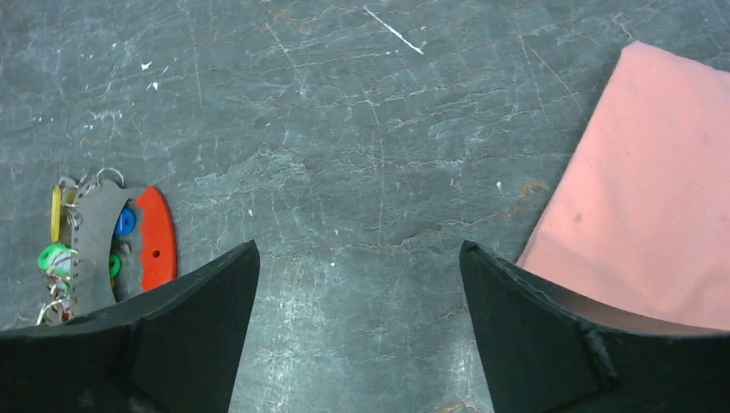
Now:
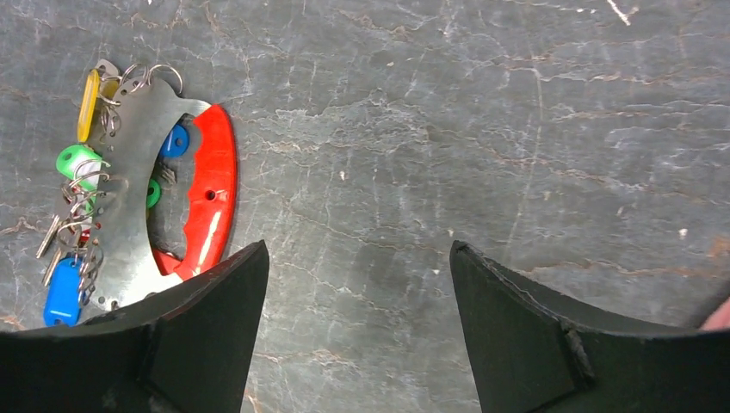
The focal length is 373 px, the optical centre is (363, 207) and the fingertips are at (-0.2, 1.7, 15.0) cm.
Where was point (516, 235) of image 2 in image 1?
[383, 220]
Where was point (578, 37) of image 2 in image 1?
[392, 70]
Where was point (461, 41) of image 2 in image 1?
[313, 95]
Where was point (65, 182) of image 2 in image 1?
[45, 273]
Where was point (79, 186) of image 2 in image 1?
[55, 273]
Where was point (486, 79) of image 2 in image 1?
[336, 116]
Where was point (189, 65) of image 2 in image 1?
[127, 164]
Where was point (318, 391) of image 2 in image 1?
[266, 384]
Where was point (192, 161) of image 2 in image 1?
[139, 233]
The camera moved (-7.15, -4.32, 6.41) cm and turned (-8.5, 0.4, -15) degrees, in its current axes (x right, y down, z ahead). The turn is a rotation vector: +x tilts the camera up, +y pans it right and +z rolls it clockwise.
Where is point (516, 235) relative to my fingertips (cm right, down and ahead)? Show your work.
Same point in image 1: (383, 220)
Lens distortion: small
With the camera's turn undone = (383, 220) rotated by (8.5, -0.4, 15) degrees = (384, 170)
Disparity in x = 384 − 516 = -132 px
Pixels from centre = 384 − 363 = 21 px
Depth = (focal length × move right − pixels from centre × move ahead) / disparity = (373 × (-7.15) − 21 × 6.41) / (-132) = (-2666.95 − 134.61) / (-132) = -2801.56 / (-132) = 21.2 cm
Right of the camera = (x − centre x) × depth / focal length = (516 − 363) × 21.2 / 373 = 8.7 cm
Down from the camera = (y − centre y) × depth / focal length = (235 − 207) × 21.2 / 373 = 1.6 cm
From the fingertips = (right, down, depth) − fingertips = (8.7, 1.6, 21.2) − (-0.2, 1.7, 15.0) = (8.9, -0.1, 6.2) cm
Between the fingers? no
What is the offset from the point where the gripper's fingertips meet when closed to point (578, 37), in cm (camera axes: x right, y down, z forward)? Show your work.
Same point in image 1: (392, 70)
Lens distortion: small
With the camera's turn undone = (392, 70) rotated by (8.5, -0.4, 15) degrees = (436, 17)
Disparity in x = 436 − 578 = -142 px
Pixels from centre = 436 − 363 = 73 px
Depth = (focal length × move right − pixels from centre × move ahead) / disparity = (373 × (-7.15) − 73 × 6.41) / (-142) = (-2666.95 − 467.93) / (-142) = -3134.88 / (-142) = 22.1 cm
Right of the camera ≈ 12.9 cm
Down from the camera ≈ -10.2 cm
From the fingertips = (right, down, depth) − fingertips = (12.9, -10.2, 22.1) − (-0.2, 1.7, 15.0) = (13.1, -11.9, 7.1) cm
Between the fingers? no
